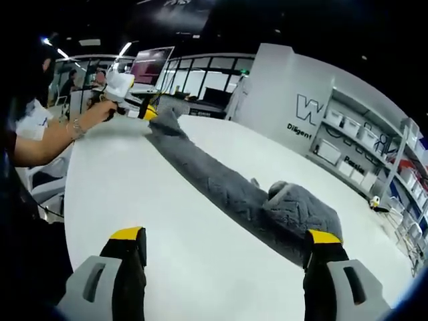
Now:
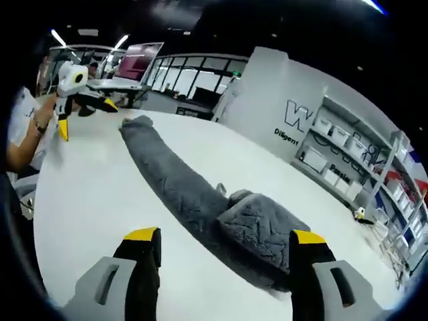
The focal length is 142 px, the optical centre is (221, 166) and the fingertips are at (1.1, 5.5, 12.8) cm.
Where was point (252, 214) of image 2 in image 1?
[293, 200]
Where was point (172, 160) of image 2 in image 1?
[207, 159]
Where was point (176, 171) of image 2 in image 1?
[214, 169]
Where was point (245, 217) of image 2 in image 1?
[286, 203]
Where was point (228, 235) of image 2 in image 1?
[273, 220]
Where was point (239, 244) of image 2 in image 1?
[282, 227]
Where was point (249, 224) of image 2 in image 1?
[291, 208]
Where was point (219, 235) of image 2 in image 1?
[265, 221]
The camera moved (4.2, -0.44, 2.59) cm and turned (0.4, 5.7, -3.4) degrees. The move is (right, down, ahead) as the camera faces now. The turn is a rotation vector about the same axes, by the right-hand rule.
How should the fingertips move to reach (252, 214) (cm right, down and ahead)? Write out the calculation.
Same point in image 1: (293, 200)
Lens distortion: too large to triangulate
Estimated depth ~ 16.6 cm
Right of the camera ~ 3.8 cm
Down from the camera ~ 6.0 cm
From the fingertips = (right, down, depth) - fingertips = (3.8, 6.0, 16.6) - (1.1, 5.5, 12.8) = (2.7, 0.5, 3.8) cm
Would closing now pinch that exact spot? no
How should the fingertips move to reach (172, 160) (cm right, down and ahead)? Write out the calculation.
Same point in image 1: (207, 159)
Lens distortion: too large to triangulate
Estimated depth ~ 28.2 cm
Right of the camera ~ -10.3 cm
Down from the camera ~ -1.2 cm
From the fingertips = (right, down, depth) - fingertips = (-10.3, -1.2, 28.2) - (1.1, 5.5, 12.8) = (-11.4, -6.7, 15.4) cm
Would closing now pinch that exact spot? no
